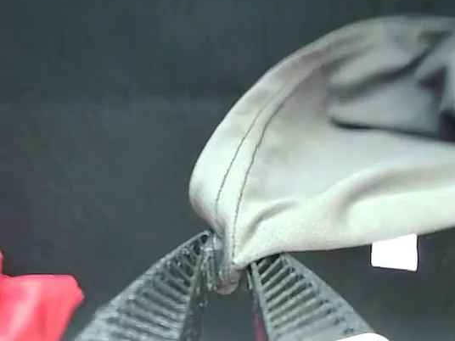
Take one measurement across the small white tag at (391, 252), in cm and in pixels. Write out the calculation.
Real span ≈ 3.2 cm
Endpoints: (371, 252), (418, 252)
Span in the image = 418 − 371 = 47 px
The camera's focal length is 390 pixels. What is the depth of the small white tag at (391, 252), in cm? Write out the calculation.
Depth = focal length × real span / span in the image = 390 × 3.2 / 47 = 26.6 cm
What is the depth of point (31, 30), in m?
0.325
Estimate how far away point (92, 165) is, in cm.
31.8
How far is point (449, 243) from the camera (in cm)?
27.6
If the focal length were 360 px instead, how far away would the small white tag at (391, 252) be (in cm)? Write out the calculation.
Depth = focal length × real span / span in the image = 360 × 3.2 / 47 = 24.5 cm
